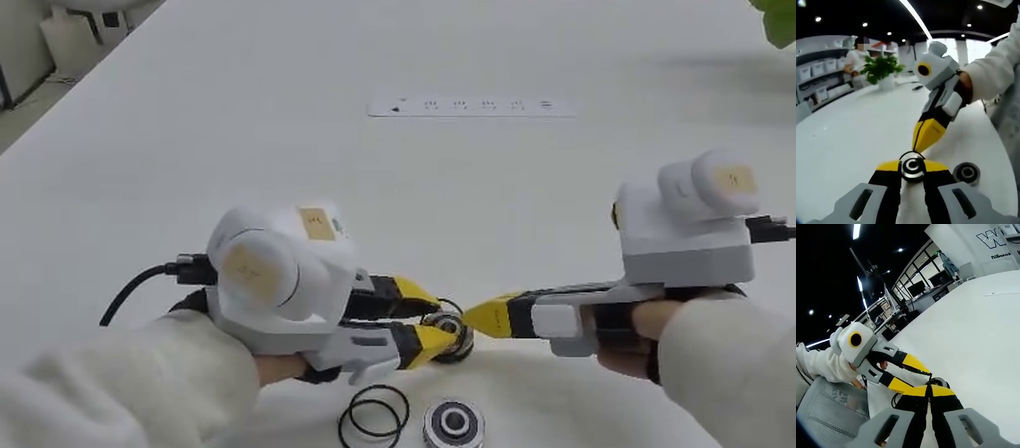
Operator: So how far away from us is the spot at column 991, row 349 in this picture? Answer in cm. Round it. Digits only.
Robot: 12
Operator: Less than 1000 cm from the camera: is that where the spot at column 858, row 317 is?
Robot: Yes
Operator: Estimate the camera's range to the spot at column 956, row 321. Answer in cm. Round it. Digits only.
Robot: 28
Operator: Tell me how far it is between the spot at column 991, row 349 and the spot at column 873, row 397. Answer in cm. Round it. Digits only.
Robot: 32
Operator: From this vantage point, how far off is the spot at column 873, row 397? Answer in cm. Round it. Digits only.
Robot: 24
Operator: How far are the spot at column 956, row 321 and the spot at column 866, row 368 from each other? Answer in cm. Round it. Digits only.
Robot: 28
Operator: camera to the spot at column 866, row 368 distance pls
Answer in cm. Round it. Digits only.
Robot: 17
